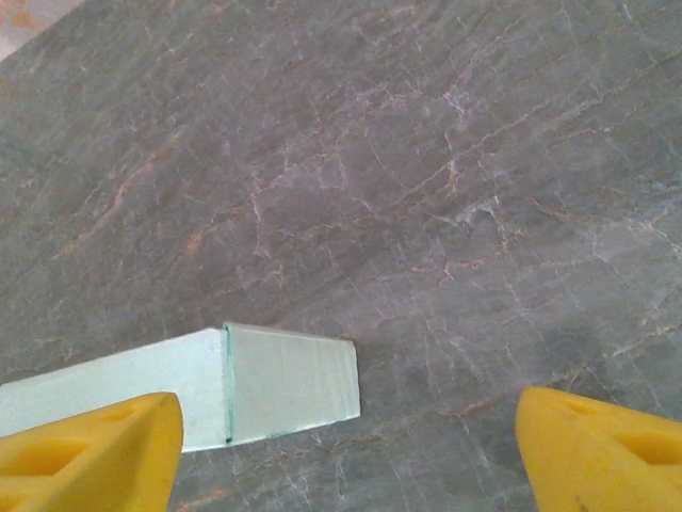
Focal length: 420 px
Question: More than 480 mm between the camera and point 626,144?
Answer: nope

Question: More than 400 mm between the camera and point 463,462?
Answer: nope

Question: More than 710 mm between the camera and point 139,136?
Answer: nope

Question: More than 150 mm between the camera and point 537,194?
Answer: yep

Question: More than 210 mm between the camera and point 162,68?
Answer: yep

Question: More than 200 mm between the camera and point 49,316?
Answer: yep

